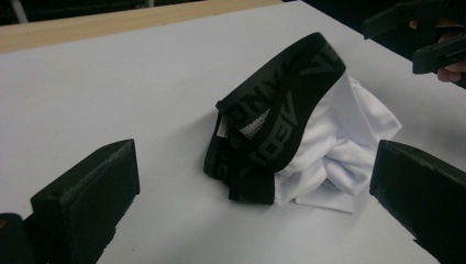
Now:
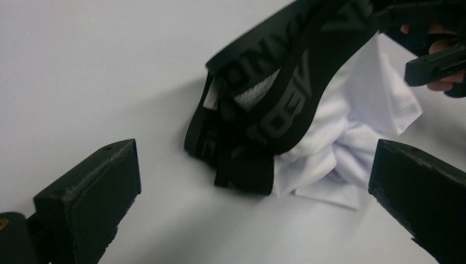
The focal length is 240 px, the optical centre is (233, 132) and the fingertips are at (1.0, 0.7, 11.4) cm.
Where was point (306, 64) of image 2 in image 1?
[290, 101]
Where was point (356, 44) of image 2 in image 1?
[330, 82]
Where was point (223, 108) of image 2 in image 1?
[231, 137]
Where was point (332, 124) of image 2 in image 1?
[320, 144]
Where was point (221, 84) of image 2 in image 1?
[228, 120]
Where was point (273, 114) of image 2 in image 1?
[267, 142]
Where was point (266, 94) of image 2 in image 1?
[262, 126]
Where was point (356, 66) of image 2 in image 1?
[334, 96]
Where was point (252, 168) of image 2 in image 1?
[257, 183]
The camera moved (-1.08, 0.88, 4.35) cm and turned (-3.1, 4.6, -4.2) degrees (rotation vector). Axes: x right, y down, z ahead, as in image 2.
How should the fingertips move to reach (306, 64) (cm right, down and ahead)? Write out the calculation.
Same point in image 1: (290, 101)
Lens distortion: small
With the camera's turn undone = (290, 101) rotated by (3.1, -4.6, 4.2) degrees = (273, 92)
Disparity in x = 273 − 306 = -33 px
Pixels from centre = 273 − 233 = 40 px
Depth = (focal length × move right − pixels from centre × move ahead) ÷ disparity = (240 × (-1.08) − 40 × 4.35) ÷ (-33) = (-259.2 − 174) ÷ (-33) = -433.2 ÷ (-33) = 13.1 cm
Right of the camera = (x − centre x) × depth ÷ focal length = (306 − 233) × 13.1 ÷ 240 = 4.0 cm
Down from the camera = (y − centre y) × depth ÷ focal length = (64 − 132) × 13.1 ÷ 240 = -3.7 cm
From the fingertips = (right, down, depth) − fingertips = (4.0, -3.7, 13.1) − (1.0, 0.7, 11.4) = (3.0, -4.4, 1.7) cm
Between the fingers? no
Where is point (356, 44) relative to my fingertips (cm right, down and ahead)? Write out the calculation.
Same point in image 1: (330, 82)
Lens distortion: small
With the camera's turn undone = (330, 82) rotated by (3.1, -4.6, 4.2) degrees = (313, 76)
Disparity in x = 313 − 356 = -43 px
Pixels from centre = 313 − 233 = 80 px
Depth = (focal length × move right − pixels from centre × move ahead) ÷ disparity = (240 × (-1.08) − 80 × 4.35) ÷ (-43) = (-259.2 − 348) ÷ (-43) = -607.2 ÷ (-43) = 14.1 cm
Right of the camera = (x − centre x) × depth ÷ focal length = (356 − 233) × 14.1 ÷ 240 = 7.2 cm
Down from the camera = (y − centre y) × depth ÷ focal length = (44 − 132) × 14.1 ÷ 240 = -5.2 cm
From the fingertips = (right, down, depth) − fingertips = (7.2, -5.2, 14.1) − (1.0, 0.7, 11.4) = (6.2, -5.9, 2.7) cm
Between the fingers? no
